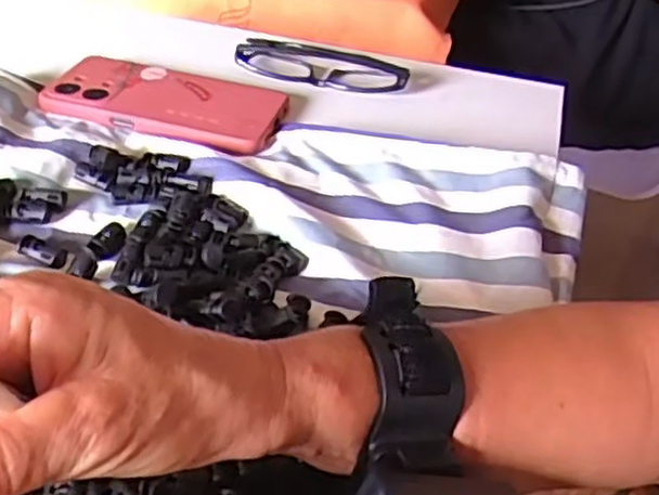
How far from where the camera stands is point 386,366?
0.28 meters

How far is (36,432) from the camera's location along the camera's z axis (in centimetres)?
20.1

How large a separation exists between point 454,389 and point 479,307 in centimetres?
12.3

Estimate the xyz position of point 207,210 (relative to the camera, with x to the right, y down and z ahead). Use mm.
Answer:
(-71, -22, 443)

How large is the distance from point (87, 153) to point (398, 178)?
0.20 meters

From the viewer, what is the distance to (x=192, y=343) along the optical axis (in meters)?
0.24

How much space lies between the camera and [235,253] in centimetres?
41.9

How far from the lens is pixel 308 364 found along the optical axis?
10.23 inches

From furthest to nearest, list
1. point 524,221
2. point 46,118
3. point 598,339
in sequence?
point 46,118
point 524,221
point 598,339

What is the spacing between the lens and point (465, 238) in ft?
1.45

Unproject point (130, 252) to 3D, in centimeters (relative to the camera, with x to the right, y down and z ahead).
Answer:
(-10.4, 0.3, 39.6)

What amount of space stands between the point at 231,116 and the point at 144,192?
97mm

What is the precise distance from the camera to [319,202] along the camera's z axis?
1.528 feet

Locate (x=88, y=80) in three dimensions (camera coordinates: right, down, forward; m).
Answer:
(-0.177, -0.122, 0.544)

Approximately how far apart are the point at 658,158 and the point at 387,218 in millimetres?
633

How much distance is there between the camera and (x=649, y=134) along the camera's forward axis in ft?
3.05

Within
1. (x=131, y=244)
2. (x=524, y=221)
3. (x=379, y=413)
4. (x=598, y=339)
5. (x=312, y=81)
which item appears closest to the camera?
(x=379, y=413)

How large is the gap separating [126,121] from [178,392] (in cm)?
32.9

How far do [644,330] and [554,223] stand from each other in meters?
0.14

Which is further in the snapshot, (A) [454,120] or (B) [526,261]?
(A) [454,120]

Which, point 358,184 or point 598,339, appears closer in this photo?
point 598,339

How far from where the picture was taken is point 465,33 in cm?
90.8

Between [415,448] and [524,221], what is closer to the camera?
[415,448]
